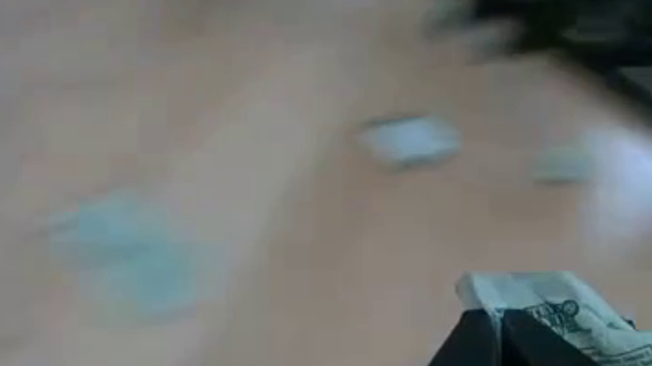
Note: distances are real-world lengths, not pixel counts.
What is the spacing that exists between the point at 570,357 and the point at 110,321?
0.188 m

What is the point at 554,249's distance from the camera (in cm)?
36.9

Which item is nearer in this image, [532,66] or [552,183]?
[552,183]

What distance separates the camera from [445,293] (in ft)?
0.996

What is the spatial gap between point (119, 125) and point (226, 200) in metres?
0.059

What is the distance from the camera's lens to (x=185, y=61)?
13.68 inches

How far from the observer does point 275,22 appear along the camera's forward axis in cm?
41.4

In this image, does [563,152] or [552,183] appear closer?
[552,183]

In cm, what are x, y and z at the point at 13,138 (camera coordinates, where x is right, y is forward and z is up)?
(-12.4, 26.7, 1.7)

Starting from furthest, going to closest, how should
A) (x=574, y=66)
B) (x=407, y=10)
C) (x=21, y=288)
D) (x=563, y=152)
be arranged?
(x=574, y=66) > (x=407, y=10) > (x=563, y=152) > (x=21, y=288)

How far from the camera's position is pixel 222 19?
0.391 m

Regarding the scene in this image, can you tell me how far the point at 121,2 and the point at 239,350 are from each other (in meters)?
0.219

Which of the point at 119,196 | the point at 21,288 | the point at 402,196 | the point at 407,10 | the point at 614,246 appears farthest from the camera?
the point at 407,10

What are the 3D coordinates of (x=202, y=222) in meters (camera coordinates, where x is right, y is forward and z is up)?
(-0.053, 0.275, -0.018)

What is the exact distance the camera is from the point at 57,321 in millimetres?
221

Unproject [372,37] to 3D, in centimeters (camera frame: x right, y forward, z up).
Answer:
(3.7, 45.9, 11.0)

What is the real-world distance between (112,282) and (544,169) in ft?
1.048

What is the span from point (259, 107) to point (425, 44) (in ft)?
0.660

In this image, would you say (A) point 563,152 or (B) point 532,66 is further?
(B) point 532,66

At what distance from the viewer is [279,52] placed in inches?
15.43

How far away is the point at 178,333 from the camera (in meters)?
0.233

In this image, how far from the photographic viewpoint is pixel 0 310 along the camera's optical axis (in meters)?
0.216

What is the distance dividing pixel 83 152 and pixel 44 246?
0.170 ft
